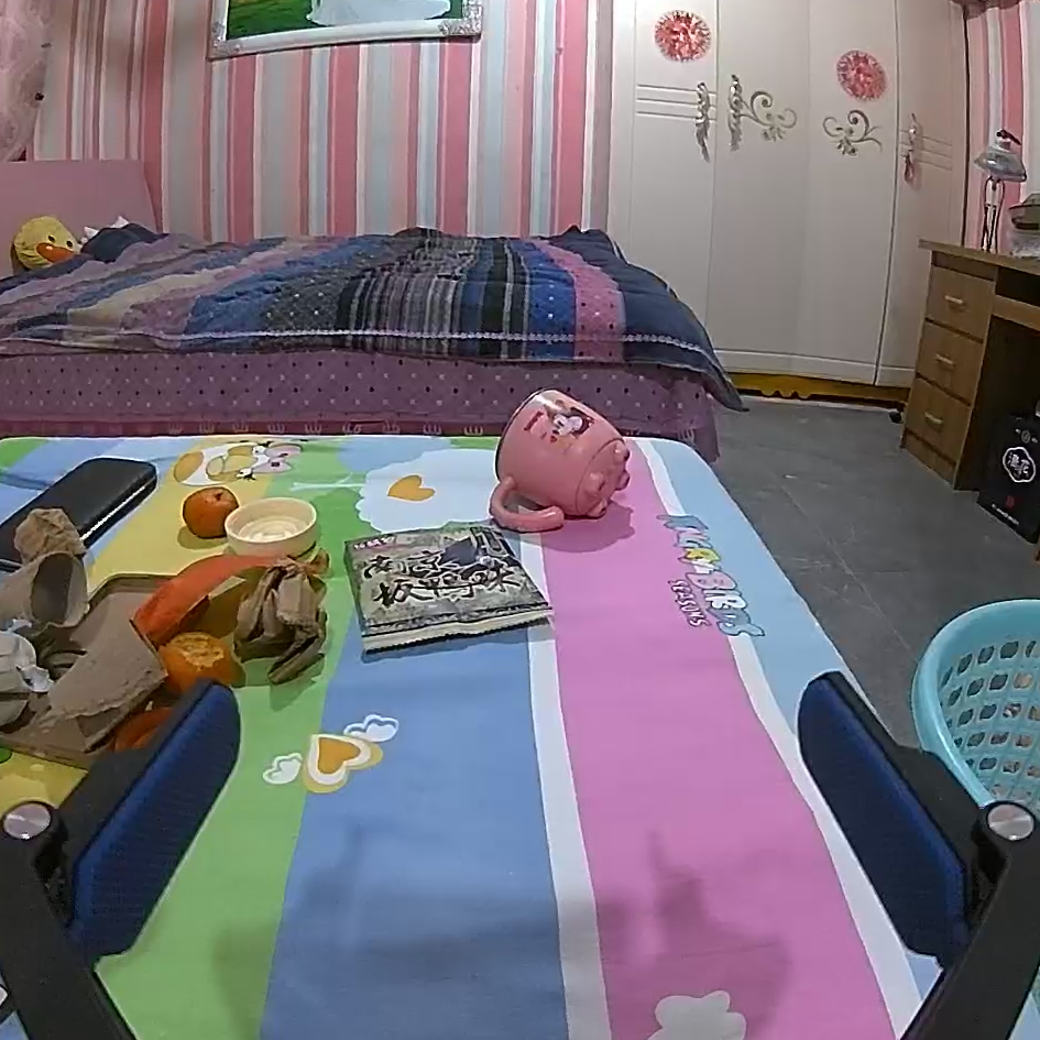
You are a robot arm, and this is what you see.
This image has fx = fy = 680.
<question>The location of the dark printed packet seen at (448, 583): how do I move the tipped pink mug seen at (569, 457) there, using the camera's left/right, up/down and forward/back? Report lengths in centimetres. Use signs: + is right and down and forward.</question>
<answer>-7.2, 7.1, -8.2</answer>
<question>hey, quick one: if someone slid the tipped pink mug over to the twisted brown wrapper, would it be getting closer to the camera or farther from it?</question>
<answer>closer</answer>
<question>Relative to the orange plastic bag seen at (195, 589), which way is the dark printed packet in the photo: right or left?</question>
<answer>right</answer>
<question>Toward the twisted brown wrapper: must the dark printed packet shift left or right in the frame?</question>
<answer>left</answer>
